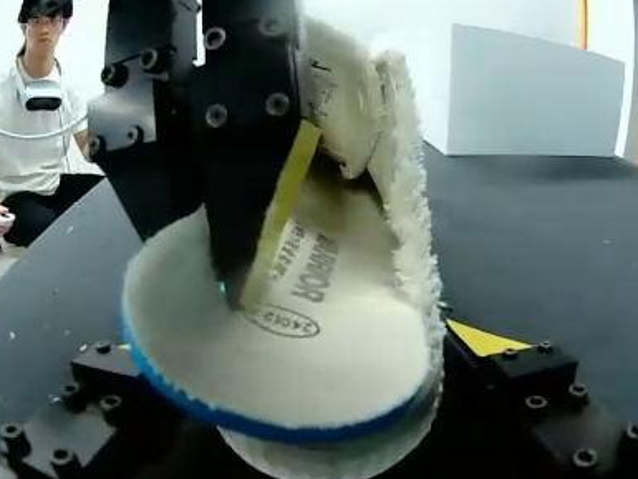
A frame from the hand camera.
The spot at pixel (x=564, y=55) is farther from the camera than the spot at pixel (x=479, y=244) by 9.2 centimetres.
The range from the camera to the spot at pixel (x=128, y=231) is 22.2 centimetres.
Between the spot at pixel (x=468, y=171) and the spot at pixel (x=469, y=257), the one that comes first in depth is the spot at pixel (x=469, y=257).
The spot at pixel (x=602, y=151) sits 35.1 centimetres from the camera.
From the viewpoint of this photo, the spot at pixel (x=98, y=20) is 103.3 centimetres away.
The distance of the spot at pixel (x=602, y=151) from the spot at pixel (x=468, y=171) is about 25.9 centimetres.
